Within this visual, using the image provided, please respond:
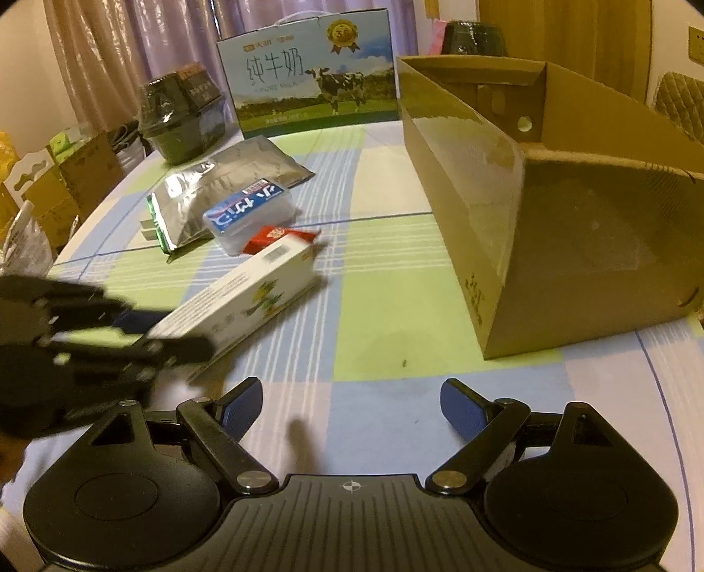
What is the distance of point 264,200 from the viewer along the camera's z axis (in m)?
0.310

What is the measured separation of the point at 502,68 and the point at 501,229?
1.128 feet

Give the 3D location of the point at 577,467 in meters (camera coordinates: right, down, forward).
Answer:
(0.047, 0.036, 0.049)

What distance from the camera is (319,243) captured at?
0.978 ft

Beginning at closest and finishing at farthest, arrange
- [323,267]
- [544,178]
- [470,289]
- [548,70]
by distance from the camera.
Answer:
[544,178], [470,289], [323,267], [548,70]

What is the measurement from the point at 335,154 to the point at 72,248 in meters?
0.450

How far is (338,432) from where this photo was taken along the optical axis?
0.562 feet

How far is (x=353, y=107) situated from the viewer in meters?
0.496

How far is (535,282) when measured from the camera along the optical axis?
143 millimetres

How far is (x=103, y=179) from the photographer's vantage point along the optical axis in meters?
1.034

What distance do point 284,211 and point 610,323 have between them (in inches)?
11.80

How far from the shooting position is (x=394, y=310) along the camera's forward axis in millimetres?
230

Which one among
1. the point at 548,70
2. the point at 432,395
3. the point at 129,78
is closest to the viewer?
the point at 432,395

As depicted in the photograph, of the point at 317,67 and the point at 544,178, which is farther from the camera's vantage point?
the point at 317,67

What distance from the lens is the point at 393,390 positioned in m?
0.186

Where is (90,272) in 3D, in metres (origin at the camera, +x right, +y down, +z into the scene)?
(-0.341, -0.023, 0.338)

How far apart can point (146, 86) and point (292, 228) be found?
0.421 meters

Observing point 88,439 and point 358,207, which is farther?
point 358,207

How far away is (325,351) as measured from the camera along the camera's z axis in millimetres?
214

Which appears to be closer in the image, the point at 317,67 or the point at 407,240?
the point at 407,240

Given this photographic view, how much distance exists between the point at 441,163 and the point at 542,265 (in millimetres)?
126

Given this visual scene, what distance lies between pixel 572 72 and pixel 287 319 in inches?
16.45

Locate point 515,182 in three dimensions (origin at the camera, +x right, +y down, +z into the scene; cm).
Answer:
(6.3, -4.1, 11.4)
